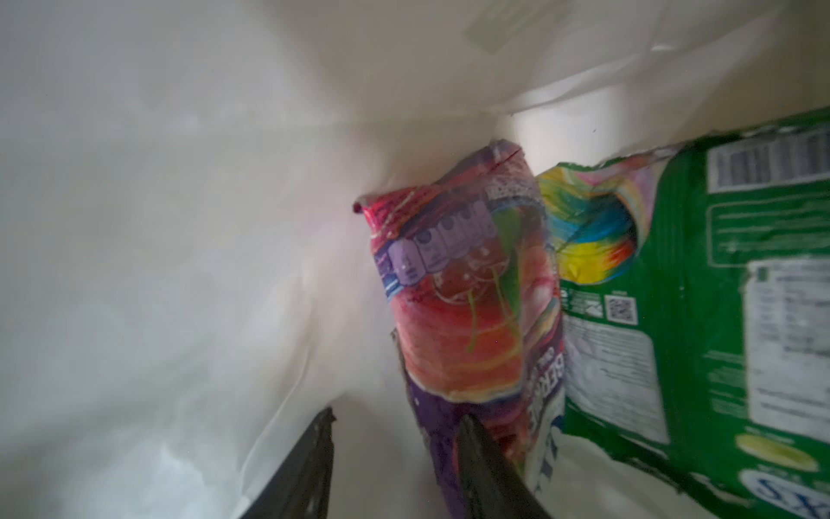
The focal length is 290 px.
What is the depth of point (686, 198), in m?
0.106
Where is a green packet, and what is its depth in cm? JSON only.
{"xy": [690, 238], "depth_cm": 10.6}
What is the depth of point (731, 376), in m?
0.108
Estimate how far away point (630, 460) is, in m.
0.156
